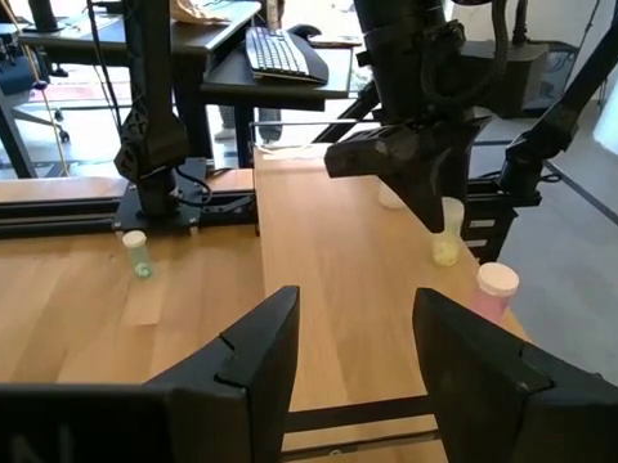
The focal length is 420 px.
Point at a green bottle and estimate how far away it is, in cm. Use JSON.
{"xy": [138, 252], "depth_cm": 53.7}
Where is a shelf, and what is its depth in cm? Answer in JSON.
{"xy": [343, 245], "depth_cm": 40.1}
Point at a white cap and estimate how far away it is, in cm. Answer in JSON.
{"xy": [496, 290], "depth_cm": 27.5}
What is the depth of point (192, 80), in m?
0.987
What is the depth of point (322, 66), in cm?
109.7
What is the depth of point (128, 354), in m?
0.465
